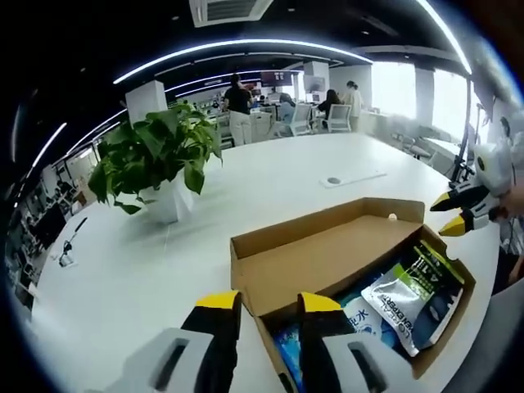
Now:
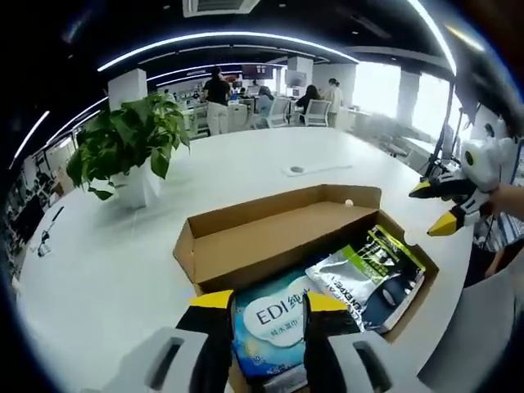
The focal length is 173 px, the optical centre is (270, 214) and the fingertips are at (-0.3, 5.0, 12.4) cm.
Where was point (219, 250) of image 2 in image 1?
[269, 272]
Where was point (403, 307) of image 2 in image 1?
[445, 321]
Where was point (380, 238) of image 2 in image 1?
[425, 254]
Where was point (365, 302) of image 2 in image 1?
[415, 320]
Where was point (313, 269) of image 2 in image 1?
[368, 291]
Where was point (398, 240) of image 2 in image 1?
[440, 255]
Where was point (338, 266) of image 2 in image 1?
[390, 286]
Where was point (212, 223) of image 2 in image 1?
[258, 242]
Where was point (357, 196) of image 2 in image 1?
[400, 210]
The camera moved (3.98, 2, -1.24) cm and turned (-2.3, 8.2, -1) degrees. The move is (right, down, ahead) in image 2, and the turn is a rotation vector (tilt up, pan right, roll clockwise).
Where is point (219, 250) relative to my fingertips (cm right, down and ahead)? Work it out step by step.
Match in image 1: (269, 272)
Lens distortion: too large to triangulate
Depth ≈ 22.9 cm
Right of the camera ≈ -7.1 cm
Down from the camera ≈ 5.0 cm
From the fingertips = (right, down, depth) - fingertips = (-7.1, 5.0, 22.9) - (-0.3, 5.0, 12.4) = (-6.8, 0.0, 10.5) cm
Between the fingers? no
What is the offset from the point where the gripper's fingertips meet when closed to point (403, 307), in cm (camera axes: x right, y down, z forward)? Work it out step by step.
Match in image 1: (445, 321)
Lens distortion: too large to triangulate
Depth ≈ 14.4 cm
Right of the camera ≈ 16.6 cm
Down from the camera ≈ 11.7 cm
From the fingertips = (right, down, depth) - fingertips = (16.6, 11.7, 14.4) - (-0.3, 5.0, 12.4) = (16.9, 6.7, 2.0) cm
Between the fingers? no
